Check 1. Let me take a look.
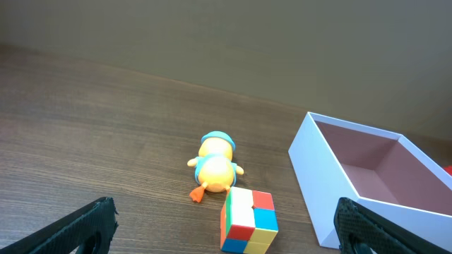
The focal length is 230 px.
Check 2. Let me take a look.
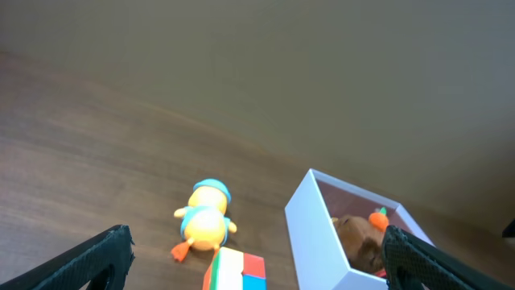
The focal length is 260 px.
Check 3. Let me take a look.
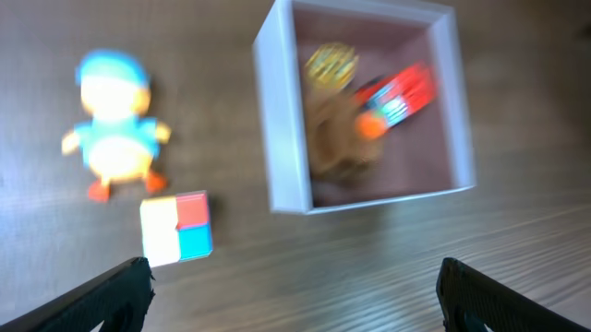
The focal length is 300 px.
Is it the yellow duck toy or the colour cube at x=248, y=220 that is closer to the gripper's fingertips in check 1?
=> colour cube
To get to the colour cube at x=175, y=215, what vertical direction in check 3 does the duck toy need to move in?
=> down
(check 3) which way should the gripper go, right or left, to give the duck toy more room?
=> right
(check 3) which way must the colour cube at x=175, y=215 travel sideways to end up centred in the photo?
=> right
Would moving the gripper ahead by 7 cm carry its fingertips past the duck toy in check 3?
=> No
